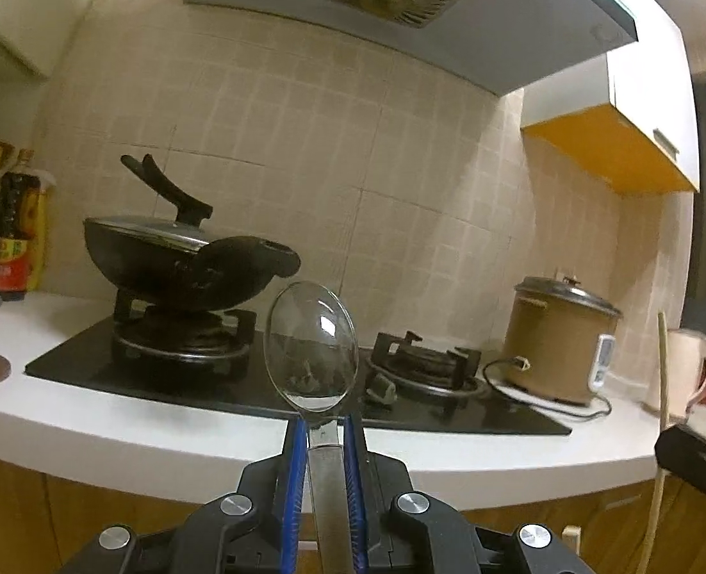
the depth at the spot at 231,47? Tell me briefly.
The spot at 231,47 is at a depth of 77.6 centimeters.
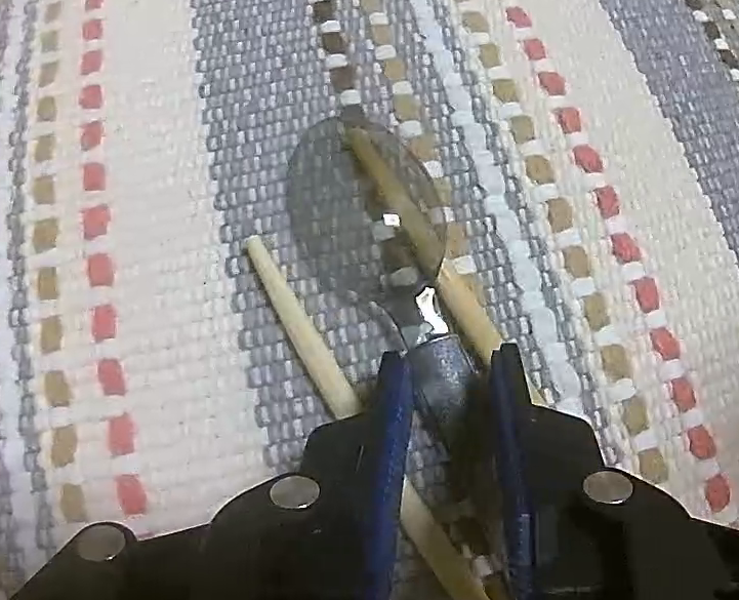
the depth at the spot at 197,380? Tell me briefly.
The spot at 197,380 is at a depth of 13.3 centimeters.
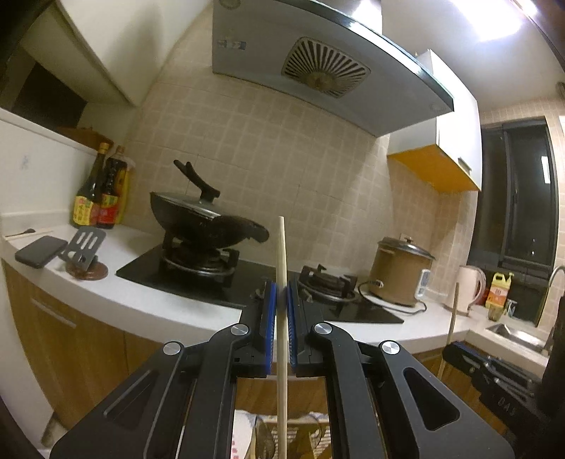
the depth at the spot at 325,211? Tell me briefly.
The spot at 325,211 is at a depth of 96.4 centimeters.
